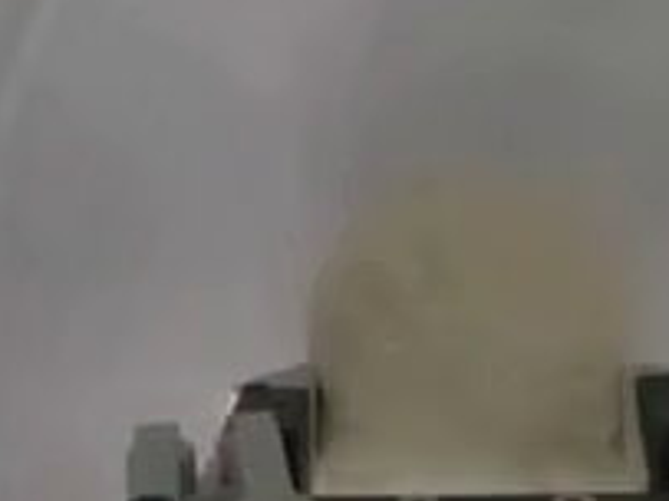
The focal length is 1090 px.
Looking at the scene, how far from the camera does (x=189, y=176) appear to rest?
226 mm

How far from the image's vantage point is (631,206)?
226 millimetres

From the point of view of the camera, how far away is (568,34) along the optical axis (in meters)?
0.219

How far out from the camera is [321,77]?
222 mm

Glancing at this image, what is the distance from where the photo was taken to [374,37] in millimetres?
220

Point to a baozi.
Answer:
[463,311]

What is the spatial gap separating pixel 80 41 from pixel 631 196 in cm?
11.8

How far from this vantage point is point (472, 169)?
226 mm

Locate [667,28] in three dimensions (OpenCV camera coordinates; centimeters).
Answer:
(7.0, -4.6, 21.9)

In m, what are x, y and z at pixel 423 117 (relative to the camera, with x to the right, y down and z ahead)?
(0.019, -0.028, 0.224)

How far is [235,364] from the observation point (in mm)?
235

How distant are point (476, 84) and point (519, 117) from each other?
1.1 centimetres

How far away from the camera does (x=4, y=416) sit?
0.236 m
